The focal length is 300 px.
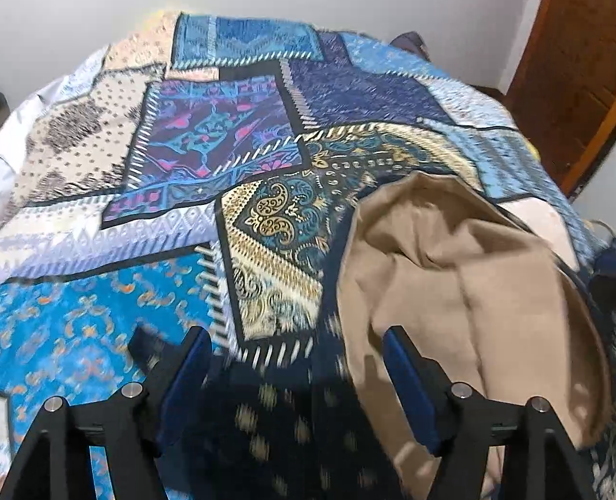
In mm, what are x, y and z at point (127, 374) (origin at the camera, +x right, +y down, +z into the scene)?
(-147, 102, 194)

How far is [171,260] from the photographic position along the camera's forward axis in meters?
0.209

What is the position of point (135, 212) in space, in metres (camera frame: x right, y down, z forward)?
(-0.154, -0.035, 0.231)

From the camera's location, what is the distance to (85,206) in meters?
0.241

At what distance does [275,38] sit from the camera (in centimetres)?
41.7

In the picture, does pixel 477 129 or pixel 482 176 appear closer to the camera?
pixel 482 176

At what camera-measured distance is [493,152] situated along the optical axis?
29.6cm

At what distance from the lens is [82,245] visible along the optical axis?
0.709 feet

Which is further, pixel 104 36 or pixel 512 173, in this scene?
pixel 104 36

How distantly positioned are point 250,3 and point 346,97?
1.053m

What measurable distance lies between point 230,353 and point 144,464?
0.153m

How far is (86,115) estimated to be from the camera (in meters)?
0.296

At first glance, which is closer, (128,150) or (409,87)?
(128,150)

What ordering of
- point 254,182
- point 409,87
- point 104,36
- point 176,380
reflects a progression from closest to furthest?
point 176,380 < point 254,182 < point 409,87 < point 104,36

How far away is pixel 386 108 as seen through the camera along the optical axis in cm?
29.5

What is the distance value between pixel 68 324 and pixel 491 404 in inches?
11.52

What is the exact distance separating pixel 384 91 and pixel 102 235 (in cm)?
36.7

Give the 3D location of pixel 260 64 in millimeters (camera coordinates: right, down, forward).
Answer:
(-73, -296, 399)

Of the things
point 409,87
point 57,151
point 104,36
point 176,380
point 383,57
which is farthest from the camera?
point 104,36

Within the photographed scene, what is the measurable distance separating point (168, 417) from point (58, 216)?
0.294 meters

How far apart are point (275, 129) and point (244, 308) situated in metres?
0.175

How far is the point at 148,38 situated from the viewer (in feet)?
1.172

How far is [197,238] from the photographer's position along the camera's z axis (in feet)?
0.699
